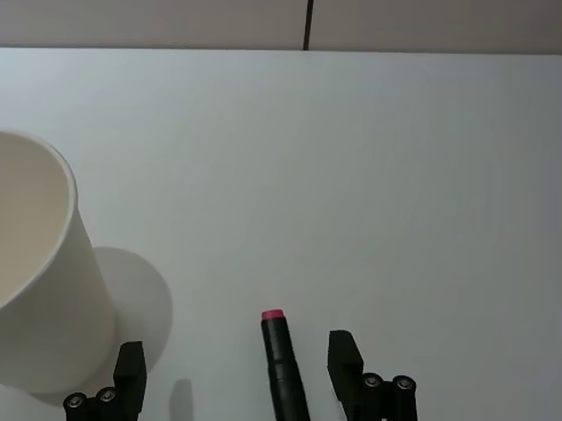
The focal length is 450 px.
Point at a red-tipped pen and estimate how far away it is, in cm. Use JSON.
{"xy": [282, 372], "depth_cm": 21.6}
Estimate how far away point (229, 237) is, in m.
0.281
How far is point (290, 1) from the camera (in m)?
0.352
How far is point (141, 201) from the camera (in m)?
0.299
